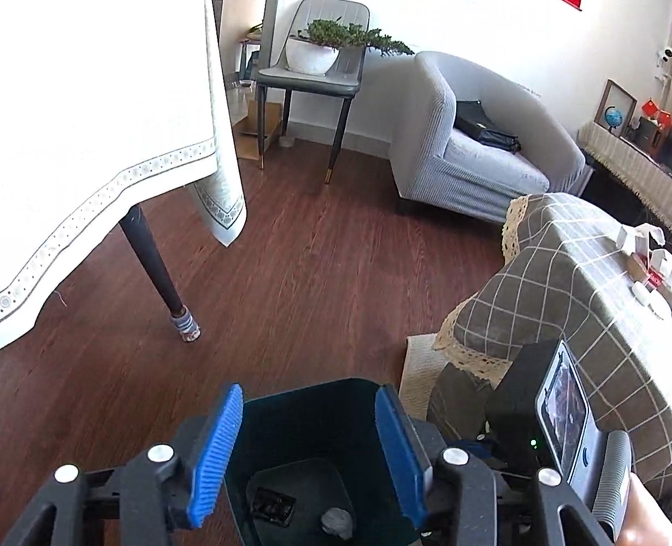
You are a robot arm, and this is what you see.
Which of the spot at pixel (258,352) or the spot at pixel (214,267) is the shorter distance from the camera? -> The spot at pixel (258,352)
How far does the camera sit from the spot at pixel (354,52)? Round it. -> ~51 inches
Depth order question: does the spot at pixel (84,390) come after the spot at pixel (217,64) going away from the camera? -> Yes
